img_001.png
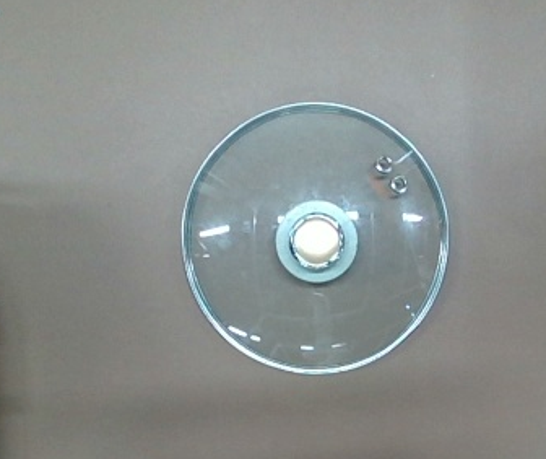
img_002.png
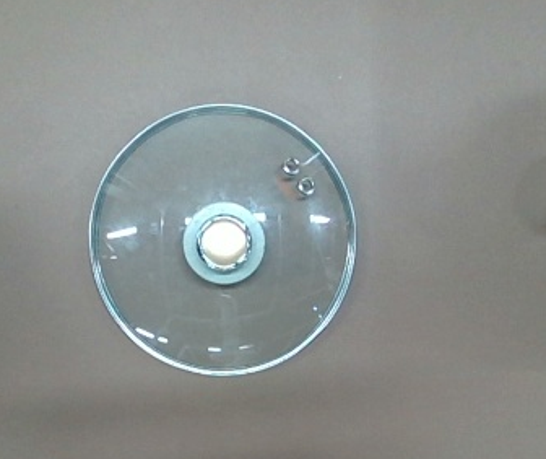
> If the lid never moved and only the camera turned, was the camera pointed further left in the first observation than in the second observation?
yes
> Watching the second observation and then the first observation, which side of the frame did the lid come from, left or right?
left
